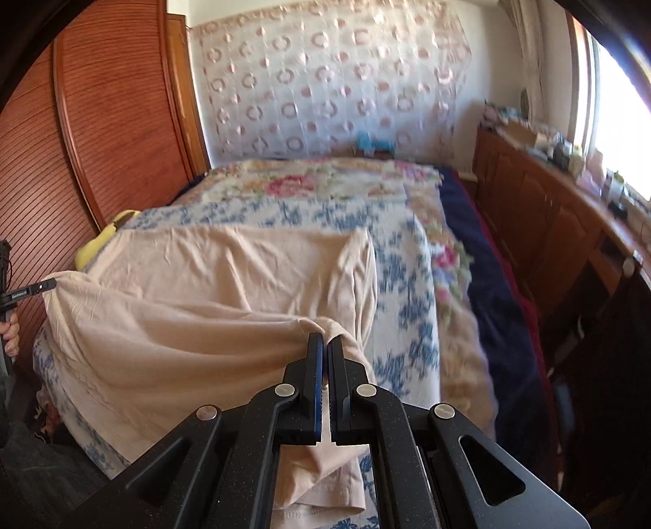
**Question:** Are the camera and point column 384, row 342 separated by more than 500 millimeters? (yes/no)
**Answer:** no

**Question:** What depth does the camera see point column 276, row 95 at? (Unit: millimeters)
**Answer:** 1611 millimeters

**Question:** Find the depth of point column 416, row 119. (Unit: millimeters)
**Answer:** 1555 millimeters

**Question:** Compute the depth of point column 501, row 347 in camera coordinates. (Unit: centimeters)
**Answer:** 45 centimeters

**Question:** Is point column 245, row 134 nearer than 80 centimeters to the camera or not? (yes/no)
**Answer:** no

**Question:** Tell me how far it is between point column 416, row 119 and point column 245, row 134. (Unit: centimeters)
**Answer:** 143 centimeters

